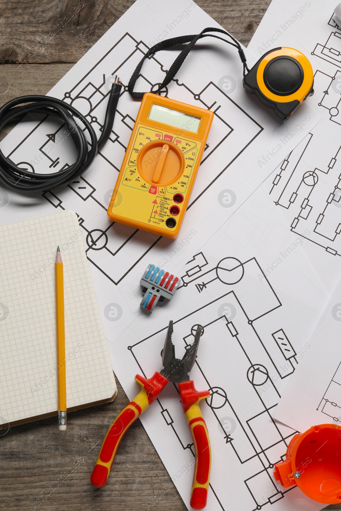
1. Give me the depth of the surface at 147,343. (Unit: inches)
roughly 18.4 inches
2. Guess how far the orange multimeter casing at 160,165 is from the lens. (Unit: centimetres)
roughly 46.2 centimetres
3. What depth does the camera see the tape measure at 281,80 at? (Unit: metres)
roughly 0.469 metres
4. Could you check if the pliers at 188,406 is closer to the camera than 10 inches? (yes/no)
no
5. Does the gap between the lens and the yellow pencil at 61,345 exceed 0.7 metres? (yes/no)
no
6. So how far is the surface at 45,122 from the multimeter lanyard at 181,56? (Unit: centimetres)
roughly 14.6 centimetres
